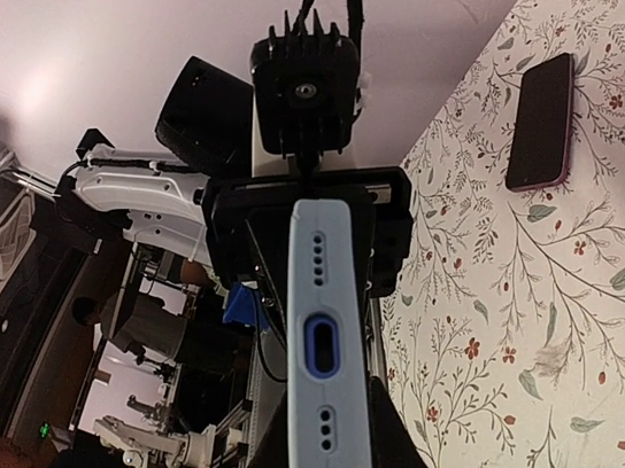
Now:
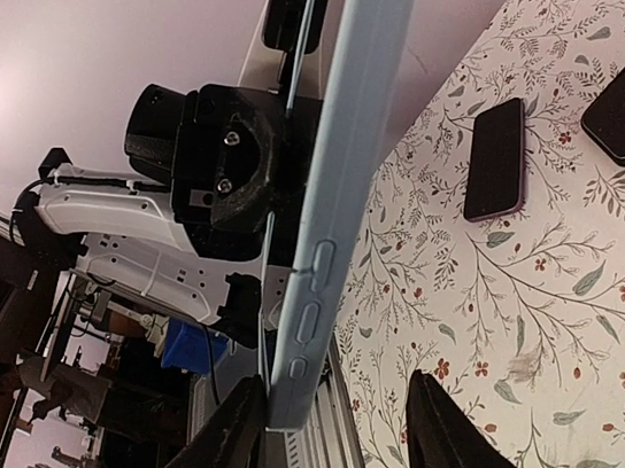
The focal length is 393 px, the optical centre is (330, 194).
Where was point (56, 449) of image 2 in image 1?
[132, 397]
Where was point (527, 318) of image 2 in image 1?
[560, 306]
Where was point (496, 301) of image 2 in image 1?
[532, 282]
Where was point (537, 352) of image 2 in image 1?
[565, 347]
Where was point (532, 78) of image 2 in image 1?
[583, 31]
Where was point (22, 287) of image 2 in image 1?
[89, 251]
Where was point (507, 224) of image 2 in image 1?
[549, 197]
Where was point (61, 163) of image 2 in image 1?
[95, 144]
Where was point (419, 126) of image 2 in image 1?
[469, 81]
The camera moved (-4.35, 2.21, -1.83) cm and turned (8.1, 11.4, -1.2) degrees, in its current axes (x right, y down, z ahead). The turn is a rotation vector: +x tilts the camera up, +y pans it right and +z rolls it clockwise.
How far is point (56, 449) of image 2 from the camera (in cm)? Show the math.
In image 1: (132, 397)
Lens distortion: too large to triangulate
Depth by eye ≈ 189.0 cm
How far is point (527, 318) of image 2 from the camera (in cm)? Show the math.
In image 1: (560, 306)
Lens distortion: too large to triangulate
Depth by eye ≈ 28.5 cm
